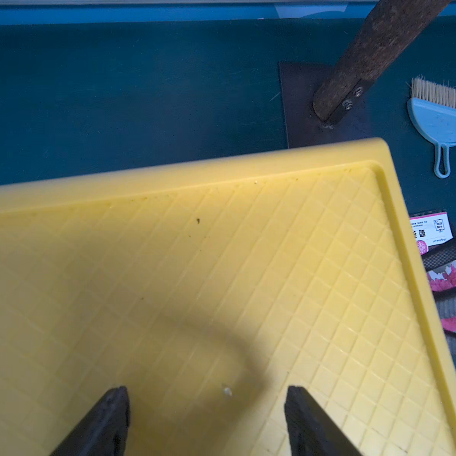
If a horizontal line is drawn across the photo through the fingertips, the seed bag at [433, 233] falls above it.
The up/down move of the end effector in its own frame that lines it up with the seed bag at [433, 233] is 7.9 centimeters down.
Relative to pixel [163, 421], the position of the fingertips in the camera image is higher.
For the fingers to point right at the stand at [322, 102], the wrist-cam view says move up.
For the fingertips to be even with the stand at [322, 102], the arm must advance 34.1 centimeters.
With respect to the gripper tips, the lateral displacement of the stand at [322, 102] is 16.1 centimeters to the right.
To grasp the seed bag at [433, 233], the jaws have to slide right.
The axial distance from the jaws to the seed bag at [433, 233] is 27.5 centimeters.
